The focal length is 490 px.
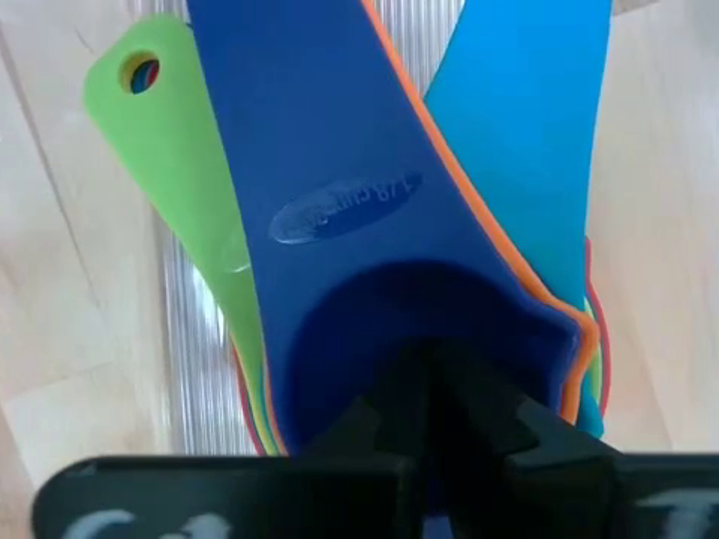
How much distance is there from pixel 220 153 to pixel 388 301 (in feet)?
0.15

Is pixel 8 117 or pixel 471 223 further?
pixel 8 117

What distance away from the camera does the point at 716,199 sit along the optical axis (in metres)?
0.16

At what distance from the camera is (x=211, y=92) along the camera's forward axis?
3.68 inches

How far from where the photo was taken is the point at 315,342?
3.72 inches

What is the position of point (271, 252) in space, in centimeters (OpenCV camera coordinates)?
(-1.7, -0.3, 9.3)

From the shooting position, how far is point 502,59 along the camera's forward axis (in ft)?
0.34

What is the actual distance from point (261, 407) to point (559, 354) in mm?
62

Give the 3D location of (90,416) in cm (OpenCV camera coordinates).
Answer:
(-9.2, 5.1, 16.9)

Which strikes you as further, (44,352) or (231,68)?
(44,352)

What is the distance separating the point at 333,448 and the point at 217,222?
0.192ft

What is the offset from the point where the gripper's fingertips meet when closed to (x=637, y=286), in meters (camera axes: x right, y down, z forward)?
(0.083, -0.014, 0.056)

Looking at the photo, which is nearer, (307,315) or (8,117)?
(307,315)

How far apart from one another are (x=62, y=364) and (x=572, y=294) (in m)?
0.16

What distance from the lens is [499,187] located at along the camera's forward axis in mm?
102

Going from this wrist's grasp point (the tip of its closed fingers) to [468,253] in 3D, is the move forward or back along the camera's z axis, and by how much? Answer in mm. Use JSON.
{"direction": "back", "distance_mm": 19}

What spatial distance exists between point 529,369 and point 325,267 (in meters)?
0.04

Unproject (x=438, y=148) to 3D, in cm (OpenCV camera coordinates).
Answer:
(1.5, -2.3, 9.2)

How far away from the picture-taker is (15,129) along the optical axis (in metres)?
0.16

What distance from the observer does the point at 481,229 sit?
0.09 m

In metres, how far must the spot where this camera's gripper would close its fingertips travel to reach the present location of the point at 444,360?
0.02

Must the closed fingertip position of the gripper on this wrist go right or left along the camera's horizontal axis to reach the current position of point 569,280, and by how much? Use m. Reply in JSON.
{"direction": "right", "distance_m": 0.031}

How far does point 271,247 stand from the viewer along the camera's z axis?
9.3 centimetres

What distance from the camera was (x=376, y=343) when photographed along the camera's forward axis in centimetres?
9.4

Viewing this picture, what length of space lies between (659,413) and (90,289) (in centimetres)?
20.3
